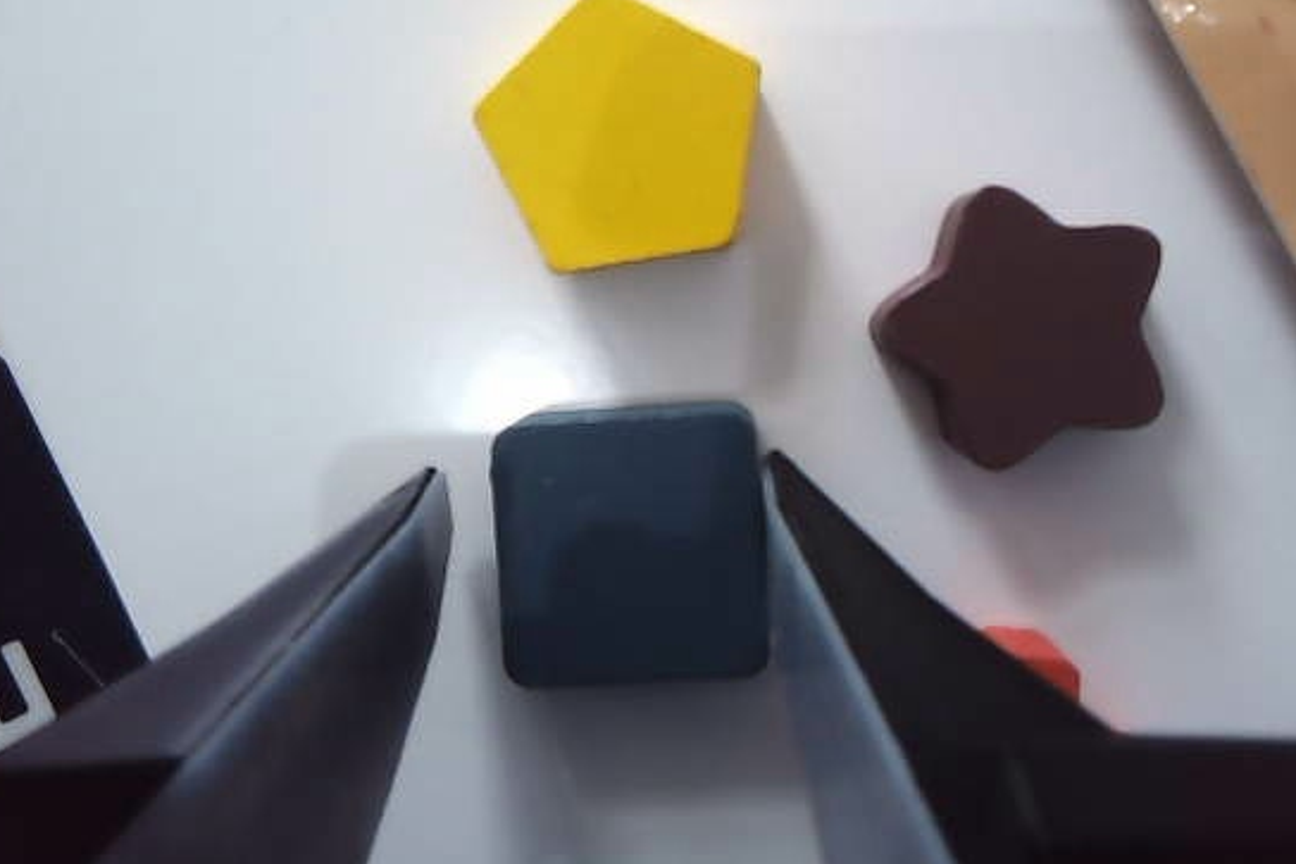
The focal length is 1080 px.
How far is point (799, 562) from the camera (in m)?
0.10
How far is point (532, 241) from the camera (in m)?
0.15
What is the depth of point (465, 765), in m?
0.15
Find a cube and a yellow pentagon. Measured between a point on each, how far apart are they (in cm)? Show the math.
Cube: pixel (622, 541), depth ≈ 12.9 cm
Yellow pentagon: pixel (618, 129), depth ≈ 13.4 cm
Difference across the image ≈ 5.0 cm
Depth difference = 13.4 - 12.9 = 0.5 cm
Total distance = sqrt(difference across the image^2 + depth difference^2) = sqrt(5.0^2 + 0.5^2) = 5.0 cm
